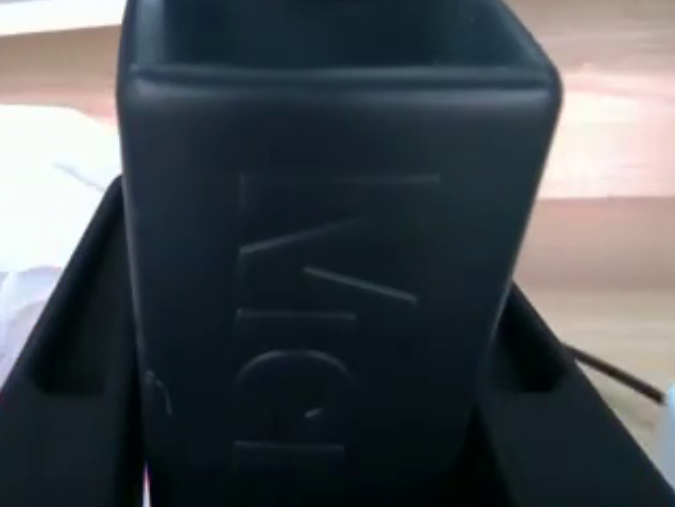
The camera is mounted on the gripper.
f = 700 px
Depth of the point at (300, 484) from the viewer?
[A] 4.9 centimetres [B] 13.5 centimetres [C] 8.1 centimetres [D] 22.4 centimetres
[C] 8.1 centimetres
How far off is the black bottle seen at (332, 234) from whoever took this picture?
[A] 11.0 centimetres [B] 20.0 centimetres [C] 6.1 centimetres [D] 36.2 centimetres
[C] 6.1 centimetres
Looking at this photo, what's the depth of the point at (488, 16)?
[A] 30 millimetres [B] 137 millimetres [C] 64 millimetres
[C] 64 millimetres
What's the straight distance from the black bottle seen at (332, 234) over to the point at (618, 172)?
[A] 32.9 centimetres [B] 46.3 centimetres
[B] 46.3 centimetres
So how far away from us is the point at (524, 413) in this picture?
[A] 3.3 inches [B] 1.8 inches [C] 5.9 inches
[A] 3.3 inches
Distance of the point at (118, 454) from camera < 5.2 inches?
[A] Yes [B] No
[A] Yes
